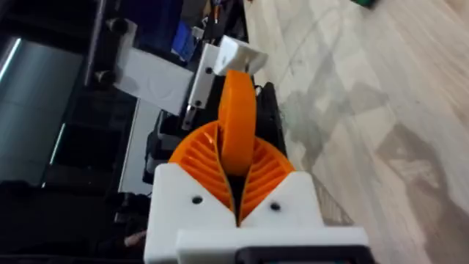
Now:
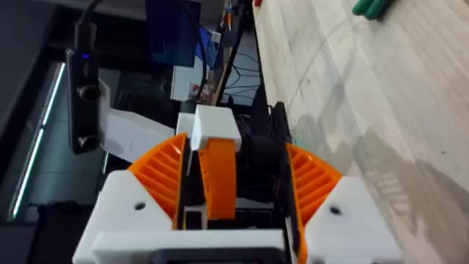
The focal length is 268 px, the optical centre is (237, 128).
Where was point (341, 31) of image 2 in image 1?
[334, 18]
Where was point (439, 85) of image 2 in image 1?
[415, 51]
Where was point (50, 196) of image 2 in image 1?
out of view
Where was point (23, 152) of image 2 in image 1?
out of view
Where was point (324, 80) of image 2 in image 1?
[315, 59]
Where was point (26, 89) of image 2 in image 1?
out of view
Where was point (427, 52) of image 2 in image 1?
[407, 28]
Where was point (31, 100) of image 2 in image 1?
out of view
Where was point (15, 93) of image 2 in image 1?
out of view
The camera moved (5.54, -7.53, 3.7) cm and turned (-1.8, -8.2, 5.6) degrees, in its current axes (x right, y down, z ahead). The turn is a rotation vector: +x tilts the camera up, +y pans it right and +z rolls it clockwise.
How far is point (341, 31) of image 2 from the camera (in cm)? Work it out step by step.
In image 1: (334, 18)
Lens distortion: small
Without the rotation = (334, 18) rotated by (1.8, 8.2, -5.6) degrees = (369, -11)
Parallax in y = -11 - 31 = -42 px
Pixels from centre = -11 - 128 = -139 px
Depth = (focal length * move down - pixels from centre * move ahead) / parallax = (268 * (-7.53) - (-139) * 3.7) / (-42) = (-2018.04 - (-514.3)) / (-42) = -1503.74 / (-42) = 35.8 cm
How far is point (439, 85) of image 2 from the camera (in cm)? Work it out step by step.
In image 1: (415, 51)
Lens distortion: small
Without the rotation = (415, 51) rotated by (1.8, 8.2, -5.6) degrees = (469, 11)
Parallax in y = 11 - 85 = -74 px
Pixels from centre = 11 - 128 = -117 px
Depth = (focal length * move down - pixels from centre * move ahead) / parallax = (268 * (-7.53) - (-117) * 3.7) / (-74) = (-2018.04 - (-432.9)) / (-74) = -1585.14 / (-74) = 21.4 cm
